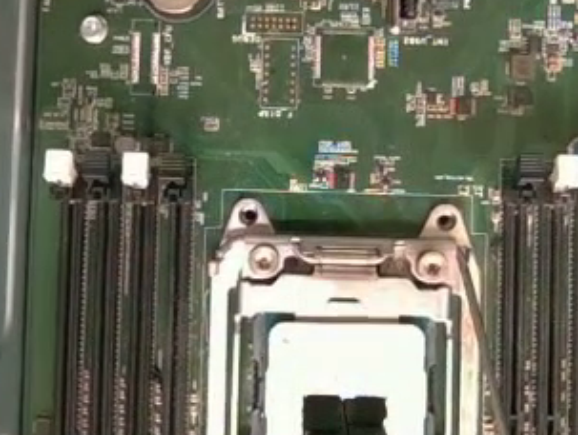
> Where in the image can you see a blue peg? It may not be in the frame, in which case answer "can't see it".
can't see it
